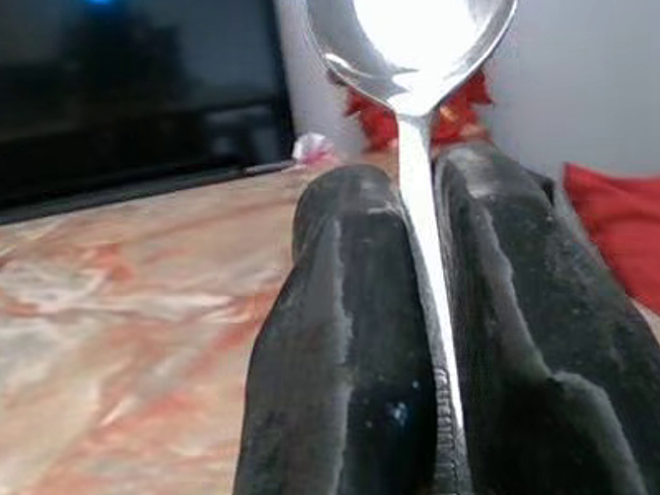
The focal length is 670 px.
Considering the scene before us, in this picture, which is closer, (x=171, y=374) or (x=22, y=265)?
(x=171, y=374)

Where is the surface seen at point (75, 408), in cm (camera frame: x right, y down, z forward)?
(-16.4, 10.3, 43.3)

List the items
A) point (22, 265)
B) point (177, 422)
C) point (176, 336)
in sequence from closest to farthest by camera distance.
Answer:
point (177, 422) < point (176, 336) < point (22, 265)

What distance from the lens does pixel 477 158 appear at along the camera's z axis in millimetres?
93

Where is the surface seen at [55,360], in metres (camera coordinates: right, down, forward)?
(-0.203, 0.083, 0.498)

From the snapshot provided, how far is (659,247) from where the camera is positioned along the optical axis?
0.84m

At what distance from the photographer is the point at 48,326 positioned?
1.821 feet

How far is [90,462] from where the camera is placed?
1.235 feet

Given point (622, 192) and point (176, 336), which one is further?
point (622, 192)

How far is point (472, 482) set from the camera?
0.231 ft

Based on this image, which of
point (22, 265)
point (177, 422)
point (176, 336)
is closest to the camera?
point (177, 422)

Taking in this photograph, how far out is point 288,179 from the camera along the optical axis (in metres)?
0.90

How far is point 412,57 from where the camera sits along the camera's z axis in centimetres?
11.5

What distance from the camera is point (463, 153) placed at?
0.10 metres

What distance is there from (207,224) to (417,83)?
0.67 meters

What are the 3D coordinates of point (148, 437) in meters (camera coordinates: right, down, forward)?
(-0.105, 0.110, 0.392)

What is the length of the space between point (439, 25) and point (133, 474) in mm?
320

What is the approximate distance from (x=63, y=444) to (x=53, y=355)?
12.7 cm

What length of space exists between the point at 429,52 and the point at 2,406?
43.0 cm

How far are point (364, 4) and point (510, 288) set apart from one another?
0.232 ft

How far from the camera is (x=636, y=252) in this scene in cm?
84.6

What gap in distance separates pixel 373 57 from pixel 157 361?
0.40 metres
